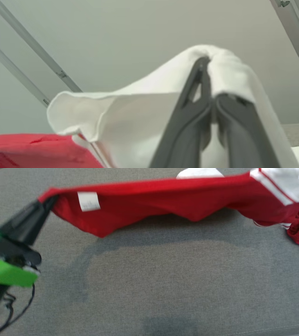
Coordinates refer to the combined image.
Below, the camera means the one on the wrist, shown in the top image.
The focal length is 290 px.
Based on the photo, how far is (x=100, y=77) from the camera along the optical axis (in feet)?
3.937

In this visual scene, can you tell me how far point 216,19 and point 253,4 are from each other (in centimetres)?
11.3

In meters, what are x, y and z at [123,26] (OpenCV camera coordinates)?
(-0.082, -0.182, 0.931)

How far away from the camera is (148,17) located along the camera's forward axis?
84.6 cm

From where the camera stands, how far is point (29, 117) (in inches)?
52.00

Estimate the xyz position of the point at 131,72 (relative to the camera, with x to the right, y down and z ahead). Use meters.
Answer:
(-0.061, -0.040, 1.070)

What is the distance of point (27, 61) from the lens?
1.342m

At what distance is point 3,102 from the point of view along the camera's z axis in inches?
51.01

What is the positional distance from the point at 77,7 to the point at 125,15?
7.82 inches

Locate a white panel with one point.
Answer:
[125,119]

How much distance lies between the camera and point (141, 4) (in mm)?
833

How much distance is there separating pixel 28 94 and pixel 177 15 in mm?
831

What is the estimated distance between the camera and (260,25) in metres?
0.658

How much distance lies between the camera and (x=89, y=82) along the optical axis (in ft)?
4.162

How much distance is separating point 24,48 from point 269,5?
1.062 meters
